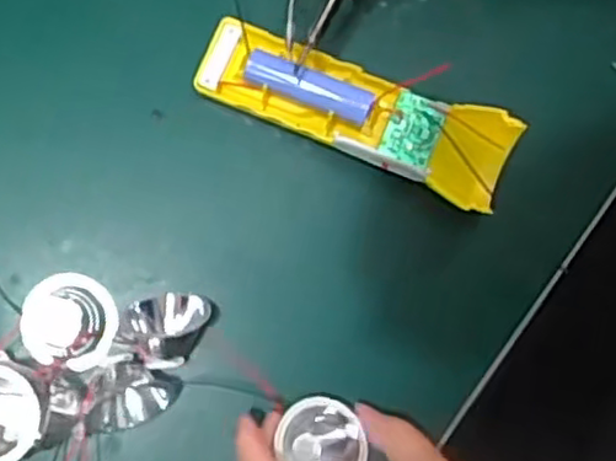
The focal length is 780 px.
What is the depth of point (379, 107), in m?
0.393
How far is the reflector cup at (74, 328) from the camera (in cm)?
39.2
